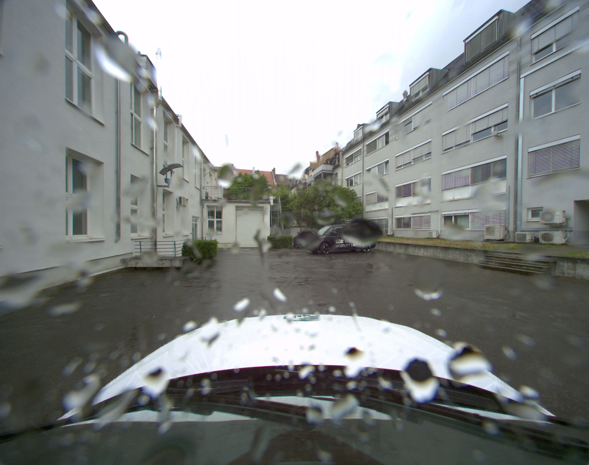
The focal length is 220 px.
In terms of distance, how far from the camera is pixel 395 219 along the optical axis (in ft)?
73.3

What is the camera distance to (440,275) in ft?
24.3

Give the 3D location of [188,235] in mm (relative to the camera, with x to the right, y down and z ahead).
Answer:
(-7616, 268, 15264)

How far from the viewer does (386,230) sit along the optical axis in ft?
75.2

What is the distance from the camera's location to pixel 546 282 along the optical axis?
6.33 meters

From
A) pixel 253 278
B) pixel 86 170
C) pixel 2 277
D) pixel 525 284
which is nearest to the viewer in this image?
pixel 2 277

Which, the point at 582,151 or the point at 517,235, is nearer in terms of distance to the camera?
the point at 582,151

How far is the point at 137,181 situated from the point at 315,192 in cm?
1926

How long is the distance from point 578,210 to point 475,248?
623cm

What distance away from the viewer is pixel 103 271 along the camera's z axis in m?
6.93

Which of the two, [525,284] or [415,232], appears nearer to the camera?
[525,284]

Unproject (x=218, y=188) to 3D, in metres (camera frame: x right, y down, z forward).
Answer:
(-9.76, -5.11, 26.66)

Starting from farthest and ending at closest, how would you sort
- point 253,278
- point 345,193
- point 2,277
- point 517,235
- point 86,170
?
point 345,193 → point 253,278 → point 517,235 → point 86,170 → point 2,277

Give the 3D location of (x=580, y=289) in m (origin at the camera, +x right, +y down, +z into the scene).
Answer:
(7.05, 1.45, 5.53)

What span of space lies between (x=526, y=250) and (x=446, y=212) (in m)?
8.92

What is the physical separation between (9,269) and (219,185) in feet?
78.8

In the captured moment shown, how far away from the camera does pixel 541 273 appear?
703cm

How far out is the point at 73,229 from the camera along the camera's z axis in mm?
6274

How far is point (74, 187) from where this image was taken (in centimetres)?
629

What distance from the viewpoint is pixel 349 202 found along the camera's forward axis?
24792 mm

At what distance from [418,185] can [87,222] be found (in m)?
21.8

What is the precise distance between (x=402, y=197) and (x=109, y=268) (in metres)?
22.2

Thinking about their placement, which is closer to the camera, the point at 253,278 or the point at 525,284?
the point at 525,284
